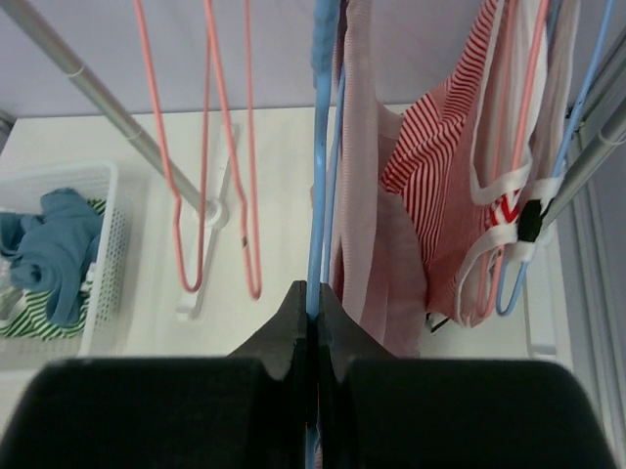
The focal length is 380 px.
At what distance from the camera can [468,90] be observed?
1.585ft

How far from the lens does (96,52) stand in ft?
2.142

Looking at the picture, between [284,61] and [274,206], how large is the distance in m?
0.243

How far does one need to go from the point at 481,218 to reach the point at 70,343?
0.674m

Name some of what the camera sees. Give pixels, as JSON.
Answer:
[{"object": "blue hanger", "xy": [318, 166]}]

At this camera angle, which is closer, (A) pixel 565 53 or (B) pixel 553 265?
(A) pixel 565 53

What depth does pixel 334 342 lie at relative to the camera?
8.6 centimetres

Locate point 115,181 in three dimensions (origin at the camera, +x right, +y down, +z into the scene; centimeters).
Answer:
(-32.7, -9.4, 62.0)

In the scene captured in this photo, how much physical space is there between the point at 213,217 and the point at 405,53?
40.8cm

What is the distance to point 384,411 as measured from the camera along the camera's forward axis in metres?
0.031

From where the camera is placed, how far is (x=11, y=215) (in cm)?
65.5

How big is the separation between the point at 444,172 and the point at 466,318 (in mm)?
267

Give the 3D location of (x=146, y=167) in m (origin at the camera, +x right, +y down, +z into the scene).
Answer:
(-0.337, -0.141, 0.753)

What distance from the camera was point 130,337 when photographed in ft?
2.062

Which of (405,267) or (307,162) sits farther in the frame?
(307,162)

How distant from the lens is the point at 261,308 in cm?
60.8

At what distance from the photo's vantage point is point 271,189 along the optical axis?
684 millimetres

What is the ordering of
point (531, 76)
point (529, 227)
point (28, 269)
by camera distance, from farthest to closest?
point (28, 269), point (531, 76), point (529, 227)
